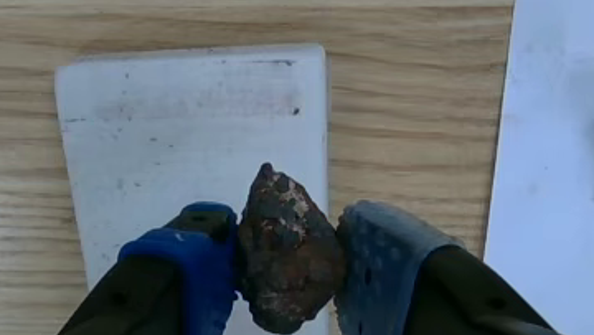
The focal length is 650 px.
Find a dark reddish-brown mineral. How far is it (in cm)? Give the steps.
Pixel: (294, 264)
Edges: (289, 178), (294, 331)
Apparent size = sqrt((294 - 289)^2 + (331 - 178)^2) = 153 px
Real size ≈ 3.1 cm
Distance = focal length * real size / apparent size = 650 * 3.1 / 153 = 13.2 cm
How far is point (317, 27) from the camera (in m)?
0.147
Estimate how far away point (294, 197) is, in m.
0.128
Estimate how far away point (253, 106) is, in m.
0.142
